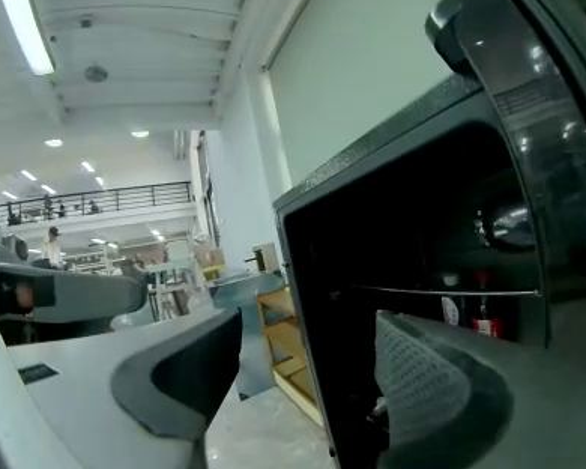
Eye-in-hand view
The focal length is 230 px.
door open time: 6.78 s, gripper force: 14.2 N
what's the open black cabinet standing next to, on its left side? A light wooden shelf unit
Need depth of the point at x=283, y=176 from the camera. 1.75 meters from the camera.
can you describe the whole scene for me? A gripper with dark textured fingers is in front of an open black cabinet or small fridge with a wire rack and a few items inside. To the left is a large bright room with white ceilings, strip lights and an upper level with a railing. A wooden shelf unit and some cluttered tables are in the background, along with what looks like a person.
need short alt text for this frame A robot gripper in front of an open black cabinet or small fridge in a bright, high-ceilinged room.
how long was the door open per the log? 6.78 s
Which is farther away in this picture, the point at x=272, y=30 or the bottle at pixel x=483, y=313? It would be the point at x=272, y=30.
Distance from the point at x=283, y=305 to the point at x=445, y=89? Just about 1.14 meters.
